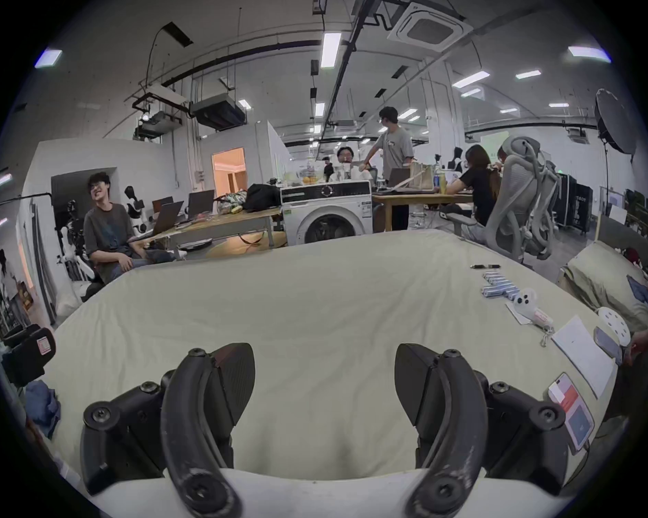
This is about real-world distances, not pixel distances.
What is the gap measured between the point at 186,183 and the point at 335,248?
232.42 inches

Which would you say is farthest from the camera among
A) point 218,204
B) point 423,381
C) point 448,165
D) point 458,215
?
point 448,165

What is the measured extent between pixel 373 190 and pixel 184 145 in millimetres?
5989

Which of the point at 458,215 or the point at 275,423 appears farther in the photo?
the point at 458,215

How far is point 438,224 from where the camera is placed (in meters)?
3.532

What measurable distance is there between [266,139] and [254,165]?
35.64 inches

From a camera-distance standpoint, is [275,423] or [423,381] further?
[275,423]

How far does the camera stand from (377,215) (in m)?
1.332

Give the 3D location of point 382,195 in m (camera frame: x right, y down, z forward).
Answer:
(0.381, -0.408, 1.186)

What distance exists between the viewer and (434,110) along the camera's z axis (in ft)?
14.081

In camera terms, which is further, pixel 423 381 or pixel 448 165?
pixel 448 165

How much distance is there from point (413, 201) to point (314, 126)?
789.6cm

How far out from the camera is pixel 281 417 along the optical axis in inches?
8.16

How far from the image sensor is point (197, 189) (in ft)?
15.851

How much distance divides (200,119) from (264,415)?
5.966 meters

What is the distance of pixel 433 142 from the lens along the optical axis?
4.849 m

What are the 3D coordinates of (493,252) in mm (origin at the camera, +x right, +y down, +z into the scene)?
(708, -28, 614)

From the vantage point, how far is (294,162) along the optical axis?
24.691ft

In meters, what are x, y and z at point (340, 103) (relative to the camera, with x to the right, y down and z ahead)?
(0.708, -6.745, 6.694)

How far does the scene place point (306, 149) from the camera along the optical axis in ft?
24.286

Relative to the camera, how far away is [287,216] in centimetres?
119.6

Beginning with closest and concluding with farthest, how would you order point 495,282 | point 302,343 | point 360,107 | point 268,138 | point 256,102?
point 302,343 < point 495,282 < point 268,138 < point 256,102 < point 360,107

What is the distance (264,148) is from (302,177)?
500.9cm
